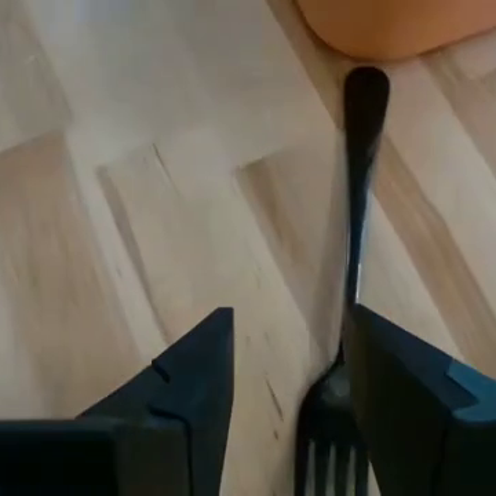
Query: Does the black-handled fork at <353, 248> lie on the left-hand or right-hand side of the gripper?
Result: right
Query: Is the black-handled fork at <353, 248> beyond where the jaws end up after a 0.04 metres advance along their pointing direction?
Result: yes
